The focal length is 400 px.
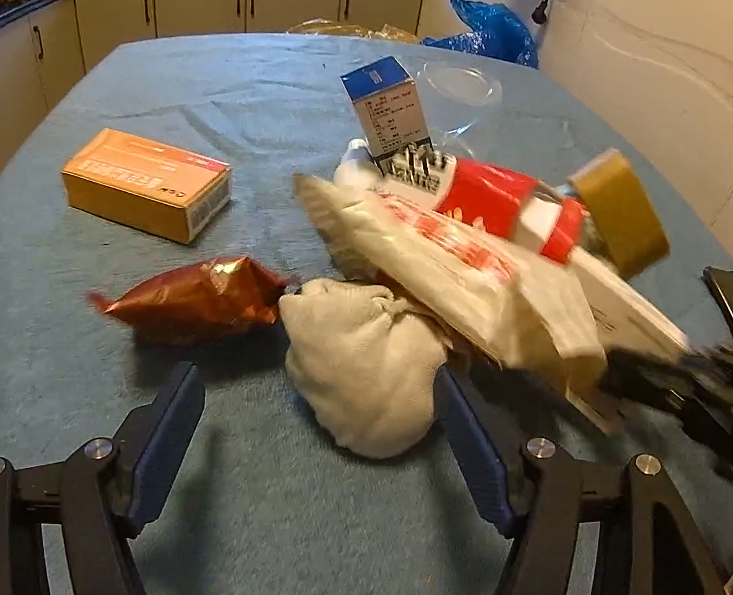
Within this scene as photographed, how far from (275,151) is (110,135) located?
4.53 inches

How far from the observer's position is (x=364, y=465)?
5.28 inches

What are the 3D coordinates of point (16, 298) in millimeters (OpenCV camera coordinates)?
(-173, 5, 140)

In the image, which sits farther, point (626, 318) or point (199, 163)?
point (199, 163)

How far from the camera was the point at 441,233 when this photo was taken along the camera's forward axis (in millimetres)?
126

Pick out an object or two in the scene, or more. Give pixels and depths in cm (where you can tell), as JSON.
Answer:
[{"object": "orange box", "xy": [148, 182], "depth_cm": 17.5}, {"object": "blue-and-white carton", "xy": [387, 111], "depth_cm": 18.8}, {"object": "clear lid", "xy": [459, 82]}, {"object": "red-brown foil bag", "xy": [193, 304], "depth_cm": 12.0}, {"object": "blue-clothed table", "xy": [64, 350], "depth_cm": 13.3}]

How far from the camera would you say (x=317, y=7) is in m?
1.213

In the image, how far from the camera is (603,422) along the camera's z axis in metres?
0.127

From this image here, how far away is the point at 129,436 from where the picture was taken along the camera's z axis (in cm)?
7.4

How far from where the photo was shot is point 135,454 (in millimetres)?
68

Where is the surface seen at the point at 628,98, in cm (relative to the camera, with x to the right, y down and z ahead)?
(47.6, -32.8, 51.9)

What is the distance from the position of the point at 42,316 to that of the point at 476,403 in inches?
7.24

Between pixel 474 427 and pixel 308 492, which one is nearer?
pixel 474 427

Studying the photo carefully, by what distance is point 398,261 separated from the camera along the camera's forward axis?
4.72 inches

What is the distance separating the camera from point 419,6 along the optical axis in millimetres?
1276

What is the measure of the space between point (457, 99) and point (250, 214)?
141mm

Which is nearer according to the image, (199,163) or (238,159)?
(199,163)

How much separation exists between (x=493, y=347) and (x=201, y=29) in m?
1.629
